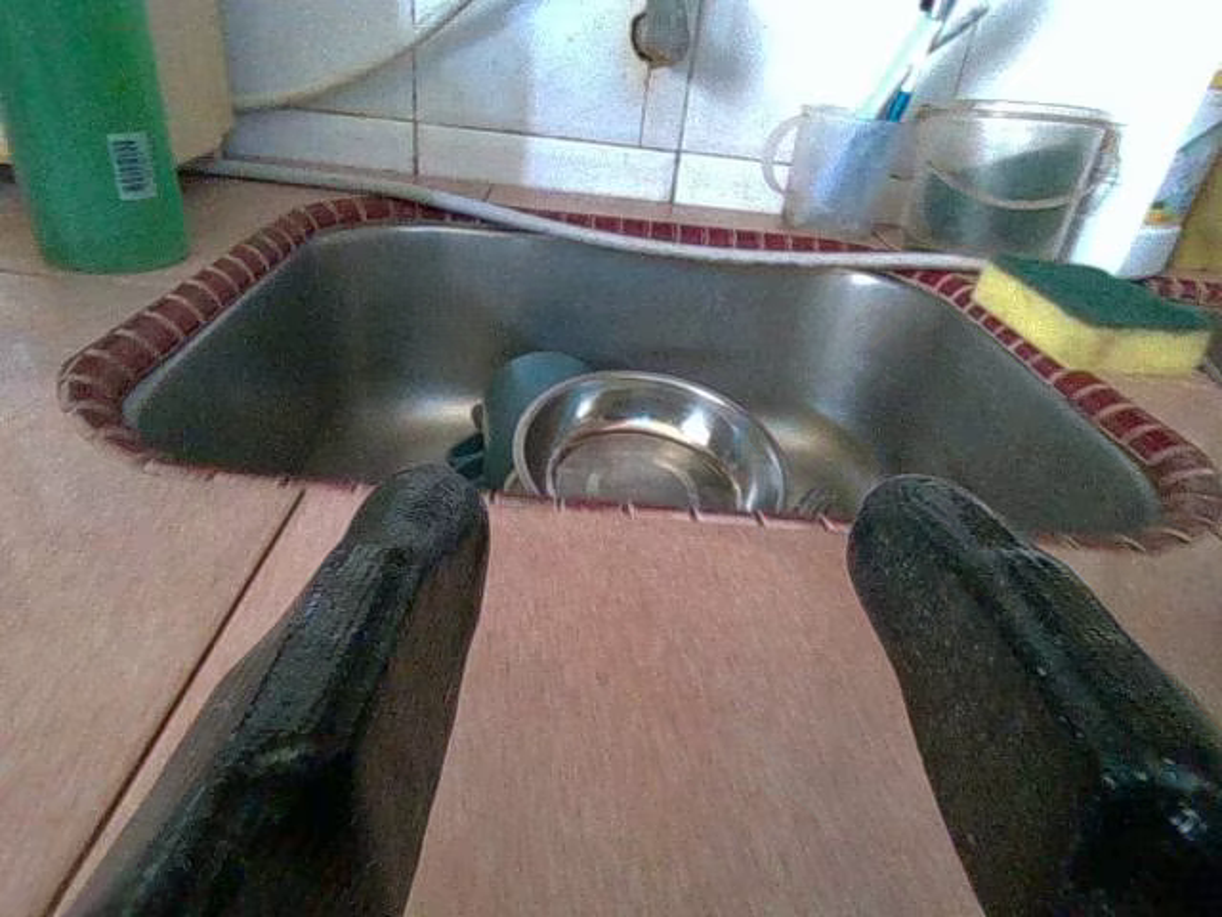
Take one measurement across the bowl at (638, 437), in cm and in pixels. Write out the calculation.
Physical span ~ 13.9 cm
Endpoints: (517, 428), (777, 449)
Span in the image = sqrt((777 - 517)**2 + (449 - 428)**2) = 261 px
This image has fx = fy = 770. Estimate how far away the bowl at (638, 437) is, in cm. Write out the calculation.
Distance = focal length * physical span / span in the image = 770 * 13.9 / 261 = 41.0 cm
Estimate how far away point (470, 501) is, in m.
0.10
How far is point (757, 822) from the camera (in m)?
0.14
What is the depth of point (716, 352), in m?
0.53
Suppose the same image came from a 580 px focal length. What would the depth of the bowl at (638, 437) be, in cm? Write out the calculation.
Distance = focal length * physical span / span in the image = 580 * 13.9 / 261 = 30.9 cm
